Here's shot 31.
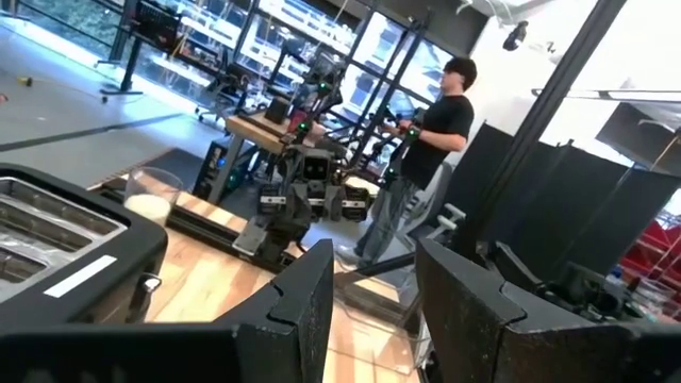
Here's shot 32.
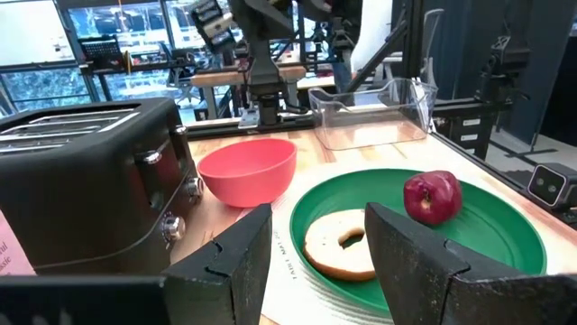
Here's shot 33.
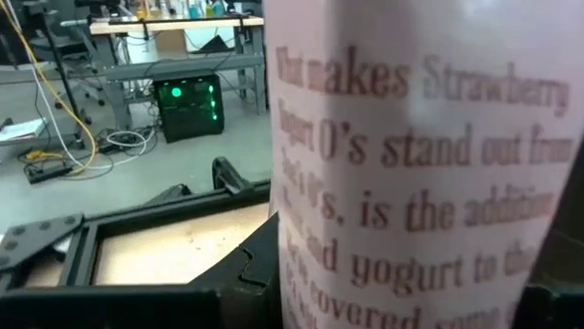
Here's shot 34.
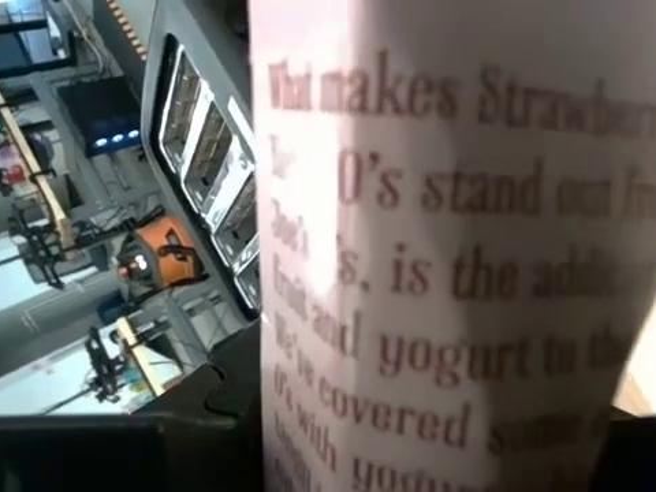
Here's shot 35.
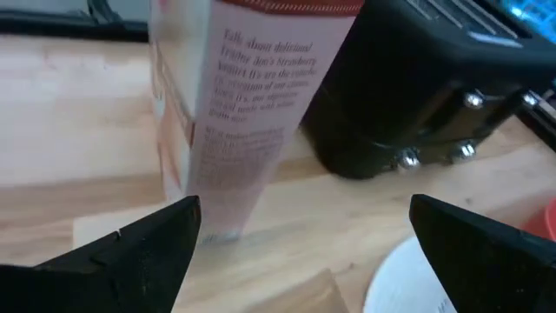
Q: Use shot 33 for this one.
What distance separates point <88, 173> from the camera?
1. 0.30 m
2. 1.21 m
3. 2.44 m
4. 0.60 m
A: 3
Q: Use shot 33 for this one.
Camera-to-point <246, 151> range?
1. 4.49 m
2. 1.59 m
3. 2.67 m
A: 3
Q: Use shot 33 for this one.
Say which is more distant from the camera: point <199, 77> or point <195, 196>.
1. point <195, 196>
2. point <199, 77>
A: 2
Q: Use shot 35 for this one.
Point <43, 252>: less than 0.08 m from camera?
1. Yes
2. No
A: 2
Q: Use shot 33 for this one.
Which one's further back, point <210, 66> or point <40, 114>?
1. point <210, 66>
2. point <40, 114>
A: 2
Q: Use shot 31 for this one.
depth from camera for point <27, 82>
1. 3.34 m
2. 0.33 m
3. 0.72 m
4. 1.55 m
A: 1
